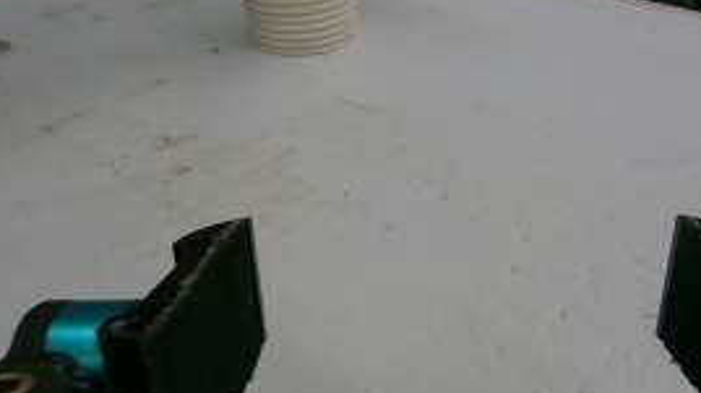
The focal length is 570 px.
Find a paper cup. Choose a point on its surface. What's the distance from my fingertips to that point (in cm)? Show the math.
Where the fingertips would meet: pixel (461, 316), depth ≈ 11.2 cm
Paper cup: pixel (300, 3), depth ≈ 34.4 cm
Forward = object depth - fingertip depth = 34.4 - 11.2 = 23.2 cm
Right of the fingertips ≈ -7.9 cm
Down from the fingertips ≈ -17.7 cm
Distance = √(forward² + right² + down²) = √(23.2² + (-7.9)² + (-17.7)²) = 30.2 cm
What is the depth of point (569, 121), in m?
0.294
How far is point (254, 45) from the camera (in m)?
0.378
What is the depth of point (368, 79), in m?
0.335
